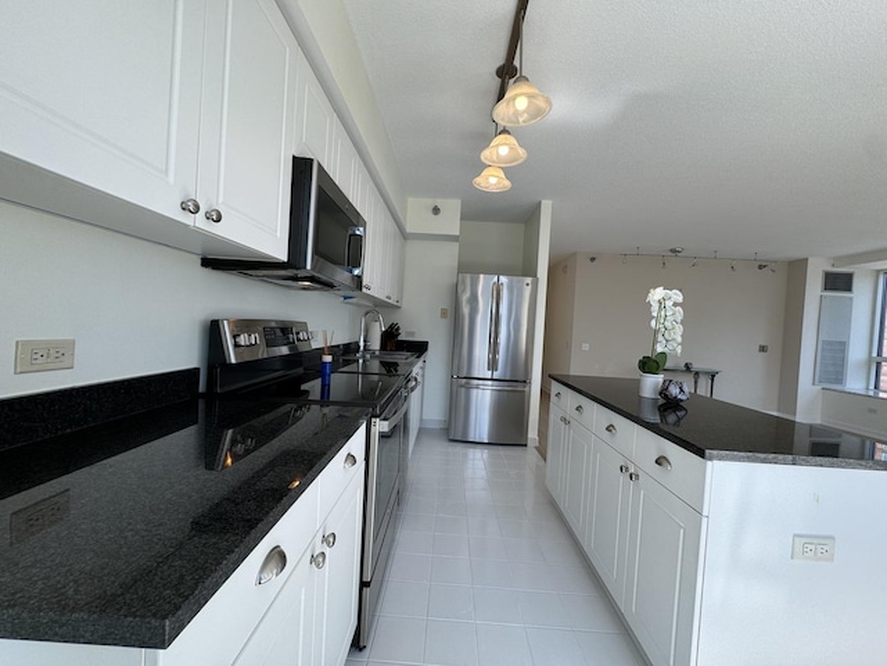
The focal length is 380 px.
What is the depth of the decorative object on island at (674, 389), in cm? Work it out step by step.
Opposite edges: (659, 392), (689, 392)
Physical size ≈ 14.8 cm
Size in pixels = 689 - 659 = 30 px
Distance = focal length × physical size / size in pixels = 380 × 14.8 / 30 = 187.5 cm
